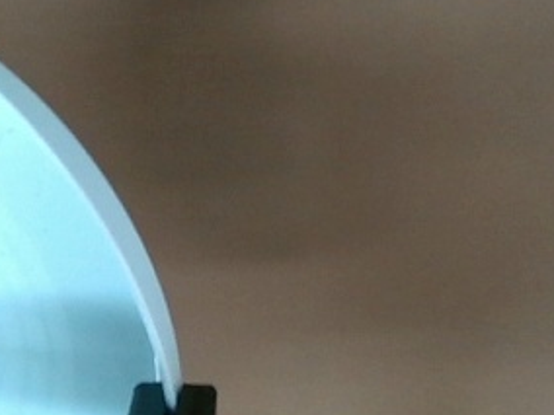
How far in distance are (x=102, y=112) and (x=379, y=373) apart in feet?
0.916

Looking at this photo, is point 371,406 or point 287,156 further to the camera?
point 371,406

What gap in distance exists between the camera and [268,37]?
1.521ft

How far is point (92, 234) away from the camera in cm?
16.6

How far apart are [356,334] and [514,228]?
13.5cm

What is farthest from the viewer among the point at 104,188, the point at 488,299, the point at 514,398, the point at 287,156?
the point at 514,398

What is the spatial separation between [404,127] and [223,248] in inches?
5.98

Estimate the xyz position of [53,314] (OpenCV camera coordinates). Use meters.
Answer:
(-0.053, 0.026, 0.179)

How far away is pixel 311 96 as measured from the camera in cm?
48.0

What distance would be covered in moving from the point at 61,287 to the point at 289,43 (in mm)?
319

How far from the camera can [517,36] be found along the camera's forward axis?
0.454 meters

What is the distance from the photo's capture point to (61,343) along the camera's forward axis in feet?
0.597

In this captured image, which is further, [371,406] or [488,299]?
[371,406]

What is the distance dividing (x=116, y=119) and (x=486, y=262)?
0.881 feet

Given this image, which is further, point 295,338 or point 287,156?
point 295,338

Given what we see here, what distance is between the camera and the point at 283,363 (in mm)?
577

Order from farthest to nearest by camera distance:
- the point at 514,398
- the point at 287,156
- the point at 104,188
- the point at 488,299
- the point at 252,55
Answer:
1. the point at 514,398
2. the point at 488,299
3. the point at 287,156
4. the point at 252,55
5. the point at 104,188

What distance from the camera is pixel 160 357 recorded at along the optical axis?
157 mm

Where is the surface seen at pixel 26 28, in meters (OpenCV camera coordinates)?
(-0.161, -0.115, 0.470)

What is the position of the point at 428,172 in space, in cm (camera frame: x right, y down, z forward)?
(9.8, -2.3, 49.8)

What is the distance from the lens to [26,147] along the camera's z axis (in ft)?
0.521

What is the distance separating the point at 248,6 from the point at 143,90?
89mm

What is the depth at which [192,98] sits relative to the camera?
19.10 inches
